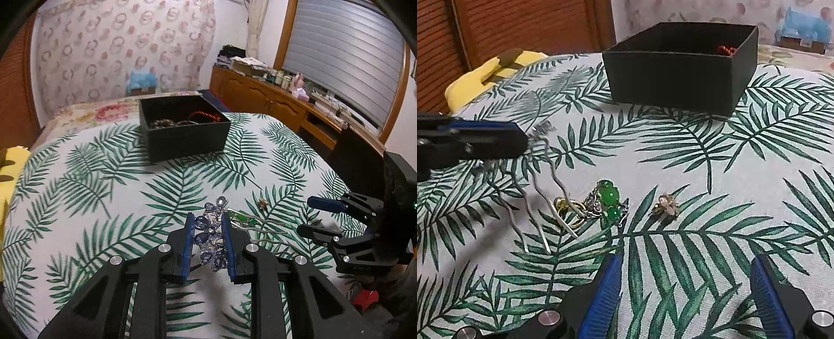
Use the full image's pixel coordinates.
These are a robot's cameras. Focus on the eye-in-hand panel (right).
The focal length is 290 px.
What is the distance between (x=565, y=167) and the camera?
0.767 ft

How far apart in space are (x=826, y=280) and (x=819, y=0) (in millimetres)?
2135

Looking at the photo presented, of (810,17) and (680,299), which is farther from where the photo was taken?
(810,17)

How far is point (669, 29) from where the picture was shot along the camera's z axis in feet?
1.125

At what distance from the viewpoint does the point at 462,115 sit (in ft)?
1.346

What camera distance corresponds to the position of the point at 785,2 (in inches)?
61.96

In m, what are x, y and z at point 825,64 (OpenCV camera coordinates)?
(0.842, -0.484, 1.004)

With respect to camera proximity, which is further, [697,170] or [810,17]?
[810,17]

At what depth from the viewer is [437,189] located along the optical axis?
10.23 inches

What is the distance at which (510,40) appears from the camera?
99.9 centimetres

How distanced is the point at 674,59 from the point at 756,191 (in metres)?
0.133

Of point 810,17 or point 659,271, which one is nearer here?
point 659,271

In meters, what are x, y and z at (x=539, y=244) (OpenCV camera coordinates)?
(-0.056, 0.046, 0.178)

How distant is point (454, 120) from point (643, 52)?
0.546 feet

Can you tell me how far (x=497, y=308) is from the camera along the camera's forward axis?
146mm

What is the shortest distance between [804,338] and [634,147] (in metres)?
0.191

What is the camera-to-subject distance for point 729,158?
7.94 inches
